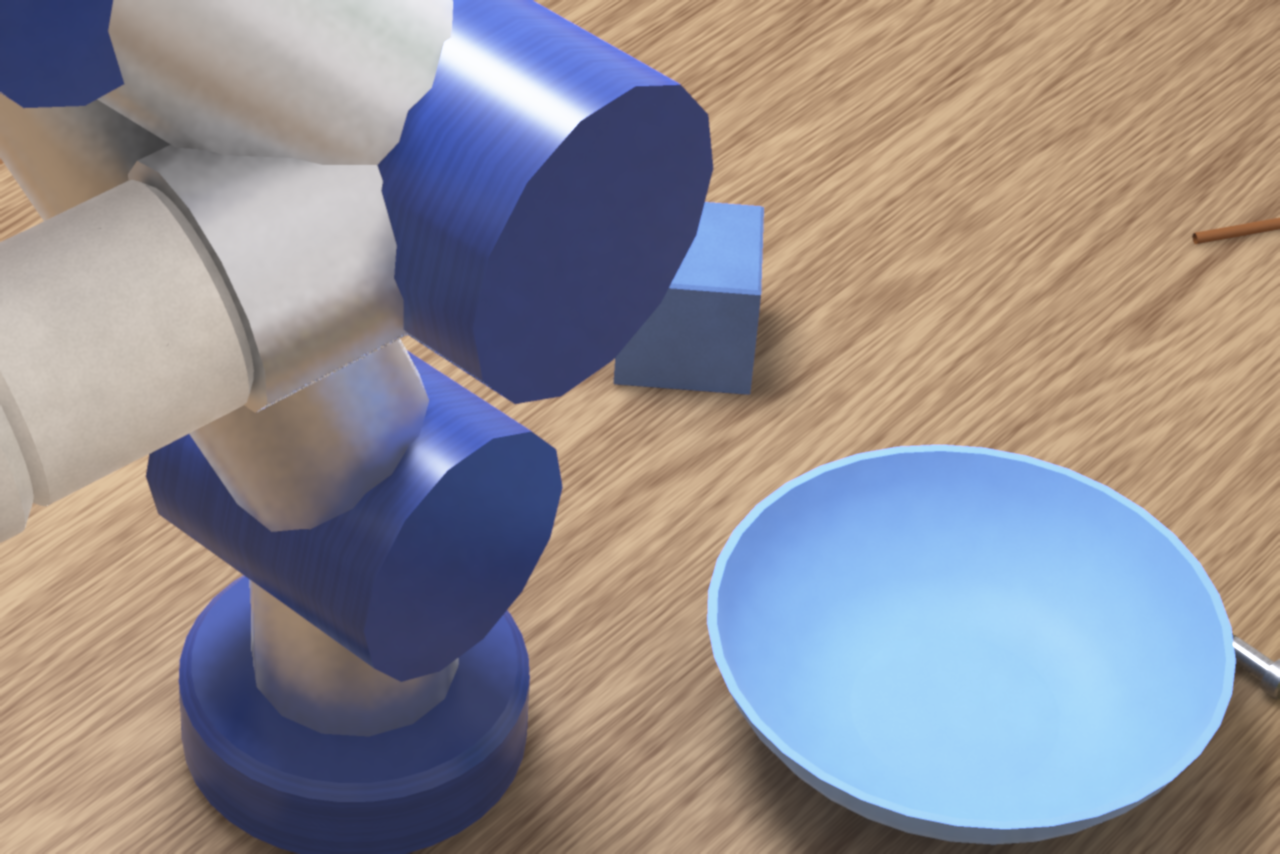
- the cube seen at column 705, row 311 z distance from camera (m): 1.138
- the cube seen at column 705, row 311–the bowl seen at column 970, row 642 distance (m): 0.155
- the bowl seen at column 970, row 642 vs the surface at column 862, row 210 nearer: bowl seen at column 970, row 642
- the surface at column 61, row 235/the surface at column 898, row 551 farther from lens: surface at column 898, row 551
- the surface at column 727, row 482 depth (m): 1.131
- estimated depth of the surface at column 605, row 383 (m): 1.165
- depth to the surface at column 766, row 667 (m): 1.044
